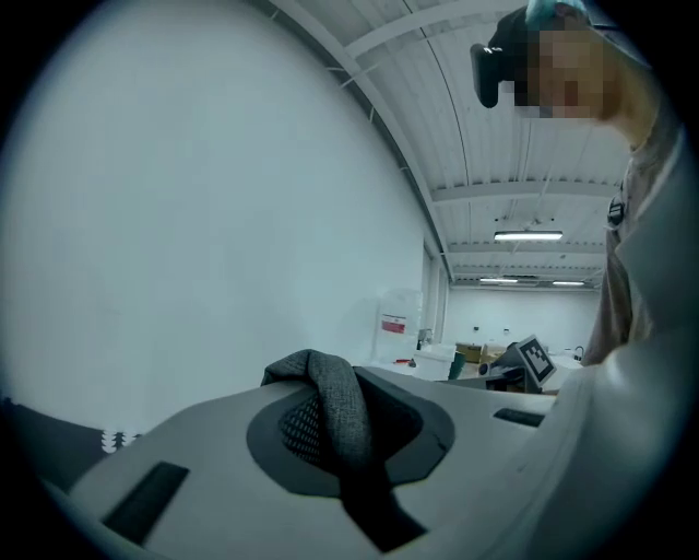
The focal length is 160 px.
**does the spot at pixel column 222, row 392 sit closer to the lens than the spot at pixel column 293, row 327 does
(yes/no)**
Yes

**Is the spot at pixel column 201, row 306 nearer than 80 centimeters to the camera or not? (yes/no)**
Yes

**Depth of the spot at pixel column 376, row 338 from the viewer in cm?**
Approximately 107.8 centimeters

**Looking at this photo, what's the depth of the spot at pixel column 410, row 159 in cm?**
Approximately 142.8 centimeters

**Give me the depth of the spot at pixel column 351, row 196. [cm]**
Approximately 90.1 centimeters

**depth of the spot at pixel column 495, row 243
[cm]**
Approximately 296.0 centimeters

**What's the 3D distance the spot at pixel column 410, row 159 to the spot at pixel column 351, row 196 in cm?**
Approximately 111.9 centimeters

